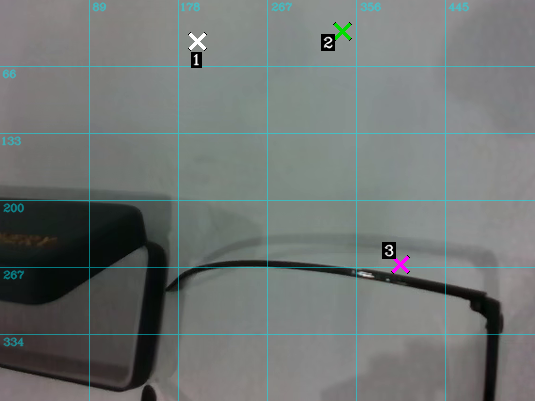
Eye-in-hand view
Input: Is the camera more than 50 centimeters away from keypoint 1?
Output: no
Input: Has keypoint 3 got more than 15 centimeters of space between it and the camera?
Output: yes
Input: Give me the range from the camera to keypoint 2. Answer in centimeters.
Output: about 25.9 centimeters
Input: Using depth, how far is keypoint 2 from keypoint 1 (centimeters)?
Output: about 7.5 centimeters
